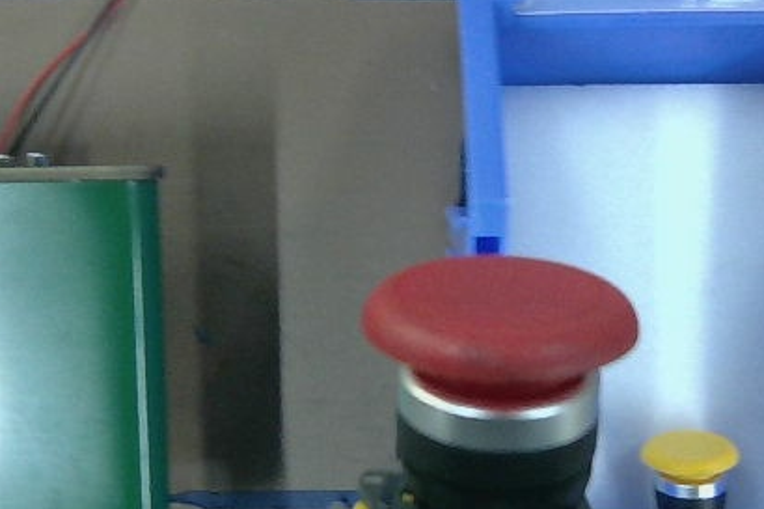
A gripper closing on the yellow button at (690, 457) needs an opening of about 0.04 meters.
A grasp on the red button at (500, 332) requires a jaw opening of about 0.04 meters.
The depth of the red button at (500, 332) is 0.12 meters.
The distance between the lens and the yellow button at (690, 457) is 0.35 meters.
